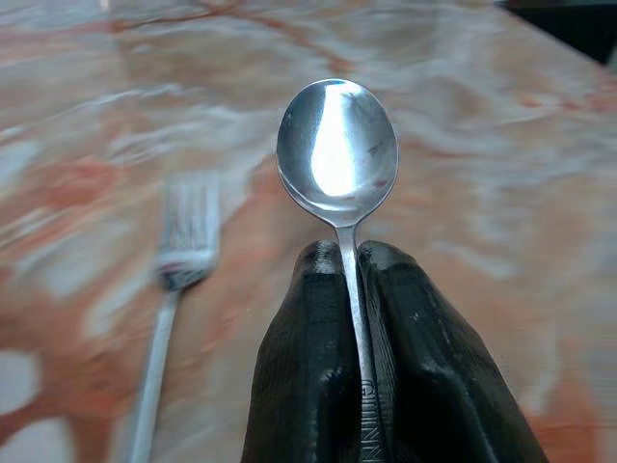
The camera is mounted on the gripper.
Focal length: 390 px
[INFO] closer: the spoon seen at (338, 154) or the spot at (357, 401): The spot at (357, 401)
[INFO] distant one of the spot at (603, 147), the spot at (433, 313): The spot at (603, 147)
[INFO] range to the spot at (529, 314): 13 centimetres
[INFO] measured distance the spot at (39, 229) to the spoon seen at (338, 154): 14 centimetres
[INFO] the spot at (39, 229) distance to camera: 17 centimetres
